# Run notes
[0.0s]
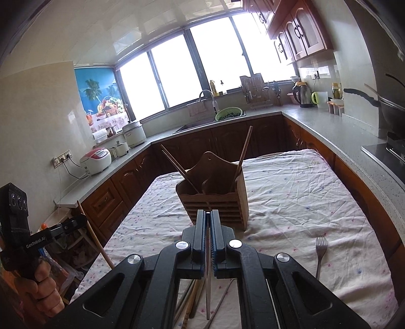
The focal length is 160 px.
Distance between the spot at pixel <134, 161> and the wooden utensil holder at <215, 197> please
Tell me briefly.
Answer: Estimated: 131.6 cm.
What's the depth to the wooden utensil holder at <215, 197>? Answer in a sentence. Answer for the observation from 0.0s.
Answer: The wooden utensil holder at <215, 197> sits about 32.8 cm away.
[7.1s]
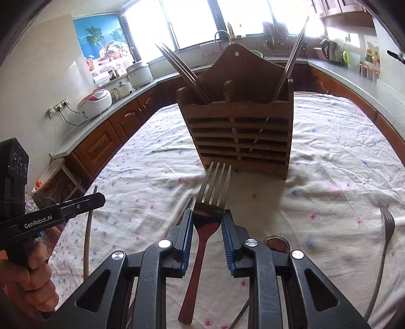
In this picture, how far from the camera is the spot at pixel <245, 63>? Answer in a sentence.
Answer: It's roughly 16.8 cm from the lens.
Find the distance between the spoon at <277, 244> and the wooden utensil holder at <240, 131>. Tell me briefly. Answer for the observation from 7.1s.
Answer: Approximately 14.0 cm.
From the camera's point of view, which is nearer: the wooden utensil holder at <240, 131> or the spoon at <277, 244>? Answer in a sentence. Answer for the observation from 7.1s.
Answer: The spoon is nearer the lens.
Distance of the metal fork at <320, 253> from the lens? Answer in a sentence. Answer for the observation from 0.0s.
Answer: I'd estimate 21.3 cm.
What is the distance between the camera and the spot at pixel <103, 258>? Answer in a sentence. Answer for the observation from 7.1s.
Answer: The depth is 18.3 cm.
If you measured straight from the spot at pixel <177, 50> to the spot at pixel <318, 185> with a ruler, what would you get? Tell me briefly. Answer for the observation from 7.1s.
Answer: About 228.6 cm.
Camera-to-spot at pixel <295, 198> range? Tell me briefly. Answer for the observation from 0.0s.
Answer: 38.0 cm from the camera.
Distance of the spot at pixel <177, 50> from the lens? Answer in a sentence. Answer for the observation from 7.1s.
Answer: The camera is 161.4 cm from the spot at pixel <177, 50>.
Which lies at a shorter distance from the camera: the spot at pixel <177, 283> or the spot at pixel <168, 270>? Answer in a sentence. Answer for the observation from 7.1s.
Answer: The spot at pixel <168, 270> is closer to the camera.
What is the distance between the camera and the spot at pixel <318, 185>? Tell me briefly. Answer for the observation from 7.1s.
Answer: Estimated at 18.0 cm.
